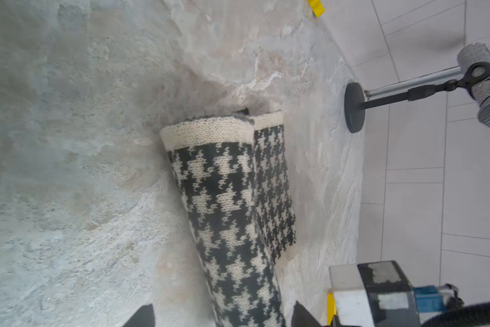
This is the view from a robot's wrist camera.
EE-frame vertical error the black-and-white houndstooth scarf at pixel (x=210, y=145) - 1.6 inches up.
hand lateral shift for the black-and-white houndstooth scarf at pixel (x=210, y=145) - 0.5 inches to the left.
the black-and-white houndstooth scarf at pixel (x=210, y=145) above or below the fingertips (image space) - Above.
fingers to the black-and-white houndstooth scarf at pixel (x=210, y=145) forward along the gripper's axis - 3.8 inches.
